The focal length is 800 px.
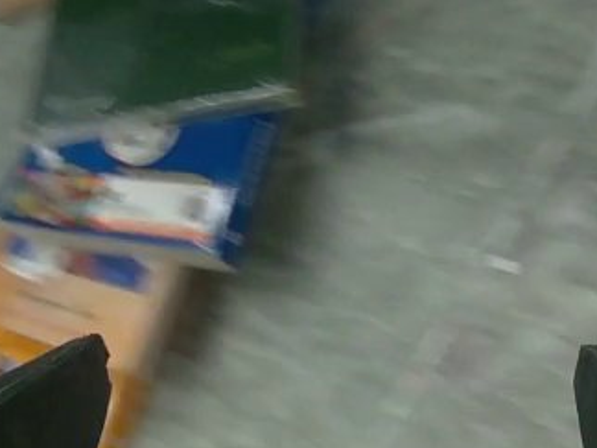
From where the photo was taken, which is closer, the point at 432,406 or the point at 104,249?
the point at 432,406

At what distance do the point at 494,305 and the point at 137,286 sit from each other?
0.178 metres

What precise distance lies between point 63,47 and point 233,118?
11.7 centimetres

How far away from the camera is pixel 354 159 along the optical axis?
41.4cm

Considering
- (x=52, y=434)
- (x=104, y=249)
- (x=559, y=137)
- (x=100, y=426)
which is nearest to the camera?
(x=52, y=434)

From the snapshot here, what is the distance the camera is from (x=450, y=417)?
35.7 cm

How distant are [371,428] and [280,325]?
7.3 cm

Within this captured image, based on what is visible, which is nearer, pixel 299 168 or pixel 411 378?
pixel 411 378

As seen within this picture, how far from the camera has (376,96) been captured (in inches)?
16.39

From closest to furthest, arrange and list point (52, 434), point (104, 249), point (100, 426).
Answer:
point (52, 434) < point (100, 426) < point (104, 249)

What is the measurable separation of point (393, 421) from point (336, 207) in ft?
0.369

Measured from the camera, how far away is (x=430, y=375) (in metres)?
0.366

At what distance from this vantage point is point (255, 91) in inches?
15.00

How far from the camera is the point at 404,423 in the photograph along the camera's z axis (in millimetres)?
367

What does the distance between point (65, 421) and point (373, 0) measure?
34.5 cm

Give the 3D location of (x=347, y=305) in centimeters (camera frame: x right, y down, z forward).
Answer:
(2.5, 4.0, 39.6)

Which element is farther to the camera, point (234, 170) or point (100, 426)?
point (234, 170)

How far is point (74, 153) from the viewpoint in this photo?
1.402 feet

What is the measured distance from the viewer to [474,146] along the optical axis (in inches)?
15.02

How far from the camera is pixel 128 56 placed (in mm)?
424

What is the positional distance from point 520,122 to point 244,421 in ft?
0.667

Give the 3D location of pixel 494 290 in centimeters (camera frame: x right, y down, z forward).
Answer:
(9.0, 3.0, 36.0)

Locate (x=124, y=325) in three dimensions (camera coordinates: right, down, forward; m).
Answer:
(-0.085, 0.051, 0.404)
